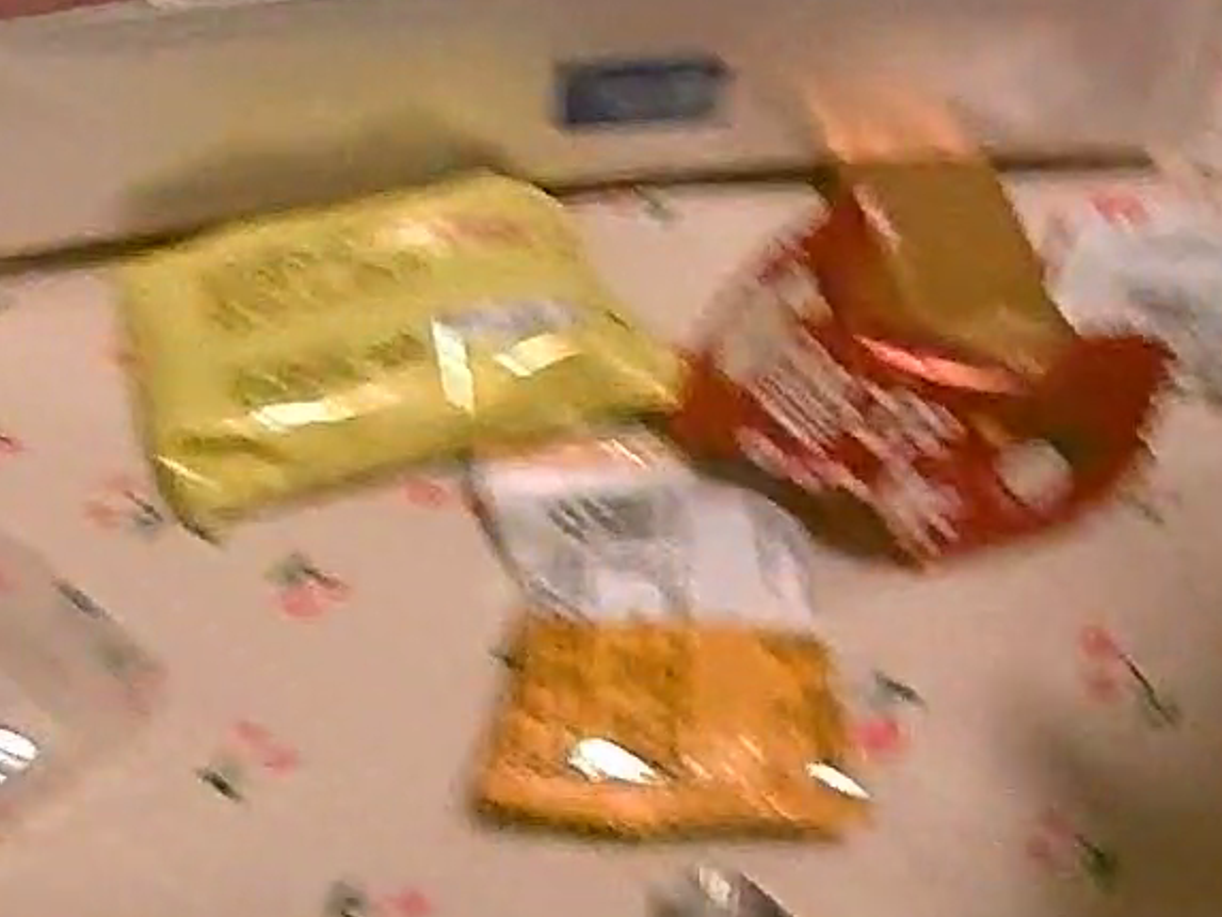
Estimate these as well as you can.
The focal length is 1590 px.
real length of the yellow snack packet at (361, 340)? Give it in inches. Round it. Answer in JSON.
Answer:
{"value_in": 3}
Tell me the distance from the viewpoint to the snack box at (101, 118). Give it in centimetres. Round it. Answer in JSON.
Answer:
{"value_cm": 25}
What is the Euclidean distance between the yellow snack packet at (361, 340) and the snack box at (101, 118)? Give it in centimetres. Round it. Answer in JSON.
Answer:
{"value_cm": 7}
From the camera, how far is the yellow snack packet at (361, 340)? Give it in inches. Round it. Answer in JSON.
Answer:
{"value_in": 10}
